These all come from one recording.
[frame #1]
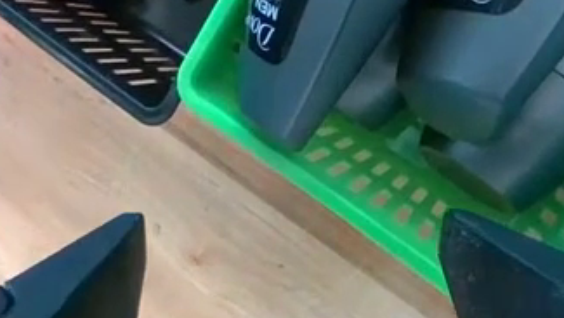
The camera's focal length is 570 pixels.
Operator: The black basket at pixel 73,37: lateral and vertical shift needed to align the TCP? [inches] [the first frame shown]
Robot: Left: 2.8 inches, then up: 1.0 inches
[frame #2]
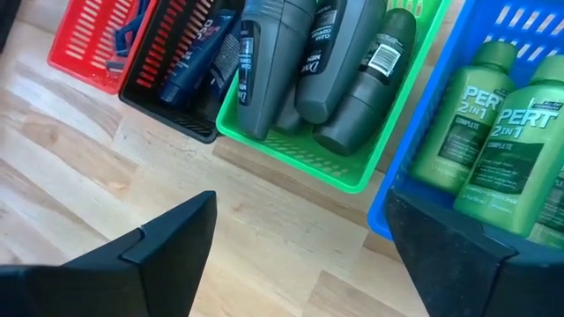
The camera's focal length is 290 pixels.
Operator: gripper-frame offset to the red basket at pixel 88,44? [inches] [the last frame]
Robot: Left: 8.8 inches, then up: 2.5 inches, then forward: 9.5 inches
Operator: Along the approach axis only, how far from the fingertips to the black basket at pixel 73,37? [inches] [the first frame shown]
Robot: 3.6 inches
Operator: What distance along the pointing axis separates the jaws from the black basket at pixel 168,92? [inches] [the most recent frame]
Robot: 6.7 inches
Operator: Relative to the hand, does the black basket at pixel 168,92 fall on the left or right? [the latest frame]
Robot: Left
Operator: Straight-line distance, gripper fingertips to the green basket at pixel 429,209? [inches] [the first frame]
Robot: 2.6 inches
